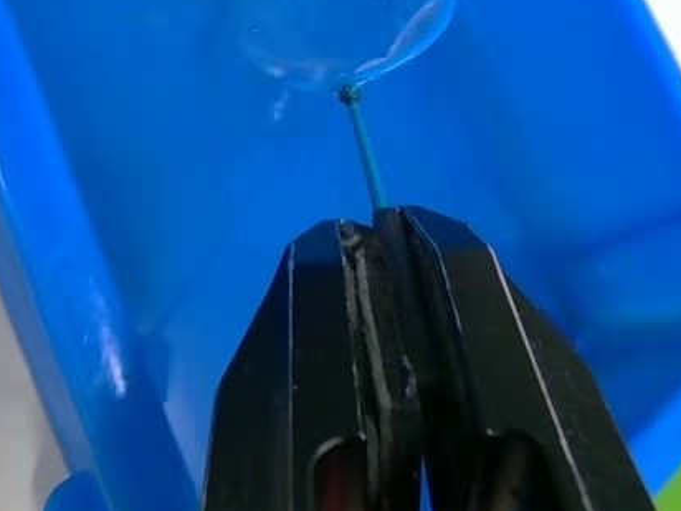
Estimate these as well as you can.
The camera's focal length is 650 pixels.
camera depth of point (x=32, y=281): 9 cm
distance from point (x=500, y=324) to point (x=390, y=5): 14 cm
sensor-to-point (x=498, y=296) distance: 7 cm
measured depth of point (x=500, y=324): 7 cm
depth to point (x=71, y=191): 10 cm
